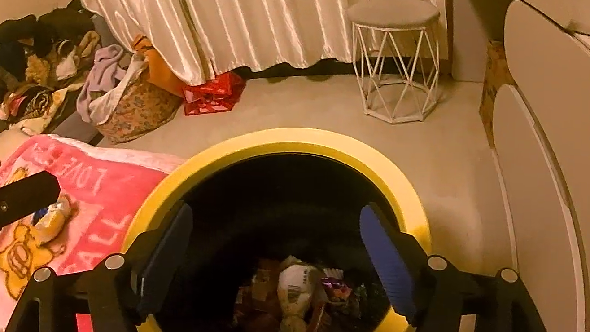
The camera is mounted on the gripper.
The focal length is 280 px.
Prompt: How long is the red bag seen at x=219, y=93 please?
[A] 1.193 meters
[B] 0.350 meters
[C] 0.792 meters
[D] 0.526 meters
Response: [B]

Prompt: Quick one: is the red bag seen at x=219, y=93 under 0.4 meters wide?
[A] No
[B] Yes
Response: [B]

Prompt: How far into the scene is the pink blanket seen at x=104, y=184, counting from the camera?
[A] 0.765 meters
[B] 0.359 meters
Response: [B]

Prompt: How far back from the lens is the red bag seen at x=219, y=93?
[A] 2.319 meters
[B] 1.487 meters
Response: [B]

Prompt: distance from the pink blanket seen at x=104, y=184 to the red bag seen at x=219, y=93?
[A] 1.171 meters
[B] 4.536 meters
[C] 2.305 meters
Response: [A]

